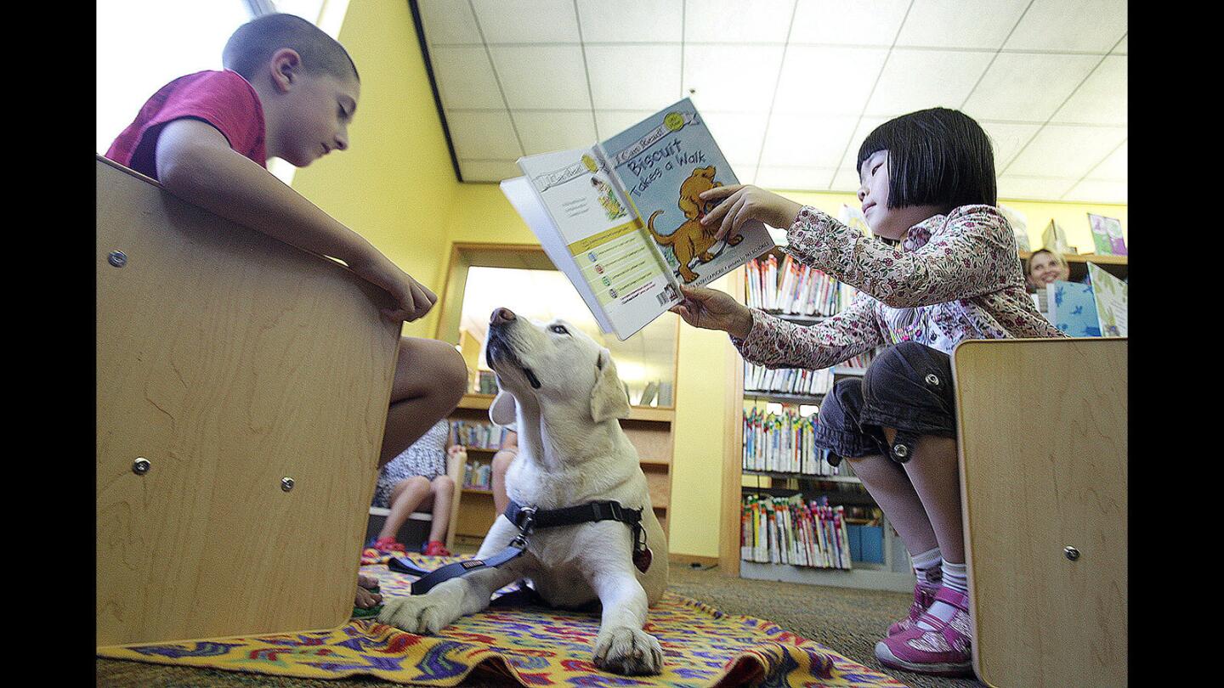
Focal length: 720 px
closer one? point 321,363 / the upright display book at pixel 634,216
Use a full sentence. In the depth comparison of point 321,363 and the upright display book at pixel 634,216, the closer one is point 321,363.
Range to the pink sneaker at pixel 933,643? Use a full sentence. The scene depth at the pink sneaker at pixel 933,643 is 86.8 centimeters.
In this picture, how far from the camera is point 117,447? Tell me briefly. The scene depth at point 117,447 is 64.6 centimeters.
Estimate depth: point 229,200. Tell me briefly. The camera is separated from point 229,200 by 69.5 centimeters.
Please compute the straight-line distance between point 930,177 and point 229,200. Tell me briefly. The 3D distance between point 930,177 and point 229,200 comes to 87.6 centimeters.
